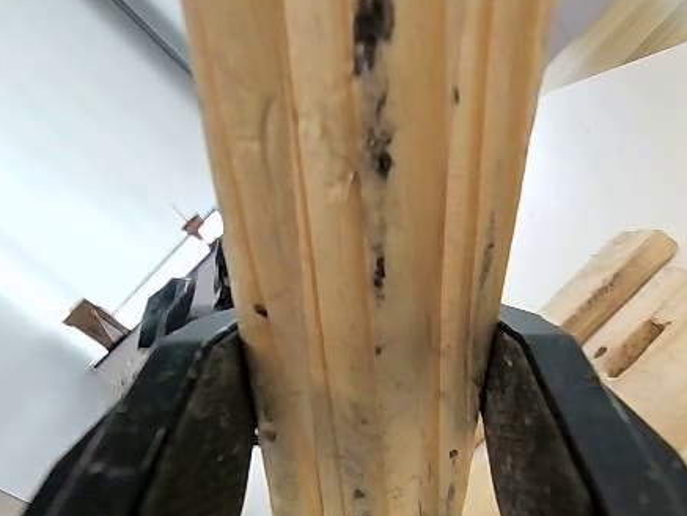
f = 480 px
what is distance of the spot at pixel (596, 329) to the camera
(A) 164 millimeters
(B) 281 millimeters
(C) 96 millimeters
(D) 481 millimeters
B

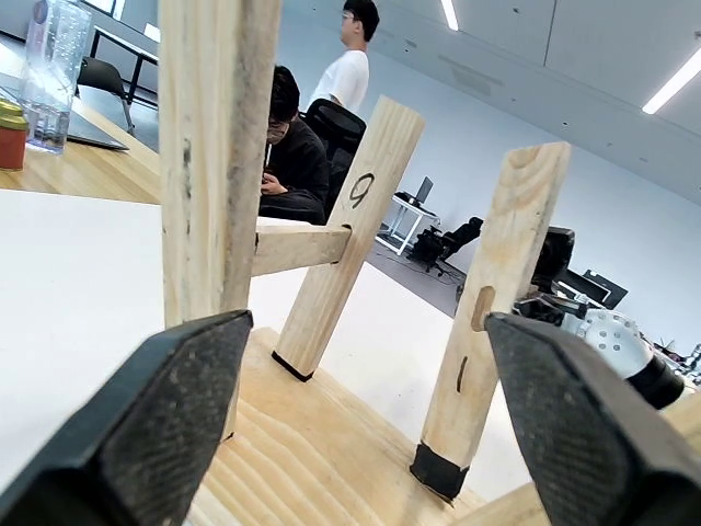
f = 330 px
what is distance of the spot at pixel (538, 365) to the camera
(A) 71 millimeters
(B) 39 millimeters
A

